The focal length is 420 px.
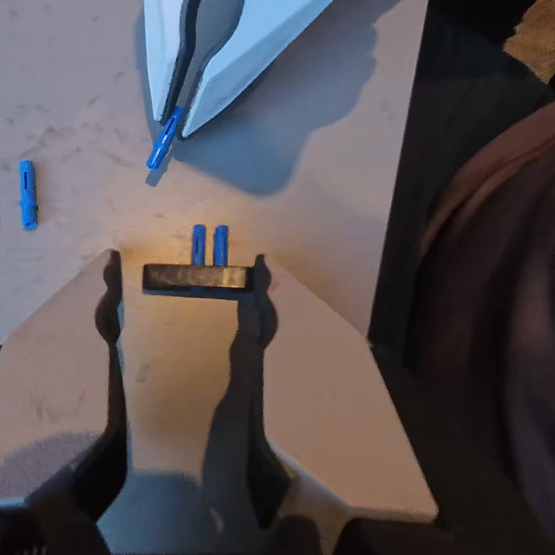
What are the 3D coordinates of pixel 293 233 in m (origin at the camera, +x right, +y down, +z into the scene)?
(0.003, -0.016, 0.167)

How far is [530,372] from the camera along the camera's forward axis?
19.4 cm

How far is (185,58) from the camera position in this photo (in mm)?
138

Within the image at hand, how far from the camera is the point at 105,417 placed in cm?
7.0

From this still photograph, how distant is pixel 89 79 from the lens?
157 mm

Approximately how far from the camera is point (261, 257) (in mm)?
130

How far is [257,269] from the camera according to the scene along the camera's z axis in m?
0.131

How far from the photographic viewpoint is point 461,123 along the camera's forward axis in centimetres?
30.6

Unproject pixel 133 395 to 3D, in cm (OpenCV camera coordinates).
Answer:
(-5.1, 4.1, 13.8)

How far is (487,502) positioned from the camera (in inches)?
2.76

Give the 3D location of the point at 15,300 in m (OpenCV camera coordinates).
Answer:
(-0.094, 0.008, 0.133)

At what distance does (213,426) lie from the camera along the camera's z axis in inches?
5.66
